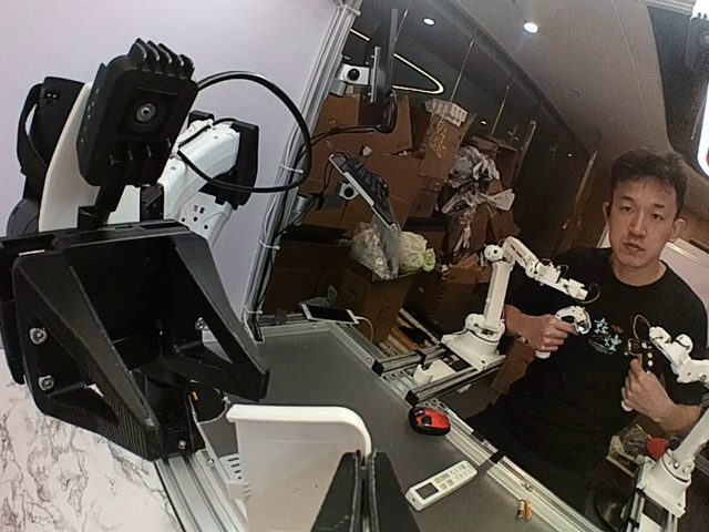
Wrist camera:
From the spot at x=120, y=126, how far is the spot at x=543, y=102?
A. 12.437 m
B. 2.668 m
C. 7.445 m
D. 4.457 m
D.

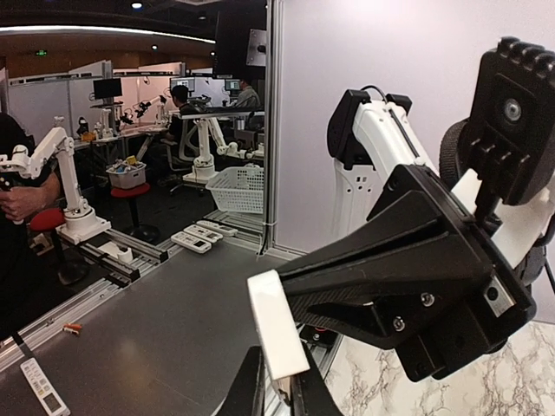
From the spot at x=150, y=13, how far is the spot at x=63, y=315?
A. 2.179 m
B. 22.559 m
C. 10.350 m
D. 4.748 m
D.

